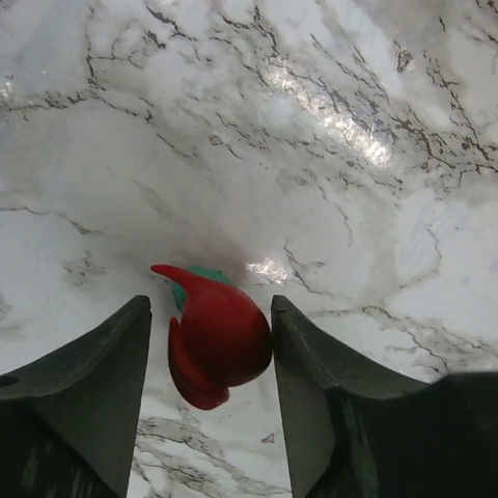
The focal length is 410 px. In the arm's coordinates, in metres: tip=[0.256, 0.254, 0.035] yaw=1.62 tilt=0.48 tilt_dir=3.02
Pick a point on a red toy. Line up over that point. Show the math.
Red toy: pixel (220, 341)
Where the gripper would land: (210, 304)
Offset right in the picture ≈ 0.002 m
Offset up in the picture ≈ -0.001 m
Picture right, in the arm's axes = (cos(yaw), sin(yaw)) = (cos(1.62), sin(1.62)) = (-0.049, 0.999)
Picture up, in the arm's axes = (-sin(yaw), cos(yaw)) = (-0.999, -0.049)
Move = offset right × picture right + offset up × picture up = 0.002 × (-0.049, 0.999) + (-0.001) × (-0.999, -0.049) = (0.001, 0.002) m
New position = tip + move = (0.256, 0.254) + (0.001, 0.002) = (0.257, 0.256) m
Distance to move = √(0.001² + 0.002²) = 0.002 m
Lined up before moving (within 0.02 m)? 0.002 < 0.02, so yes
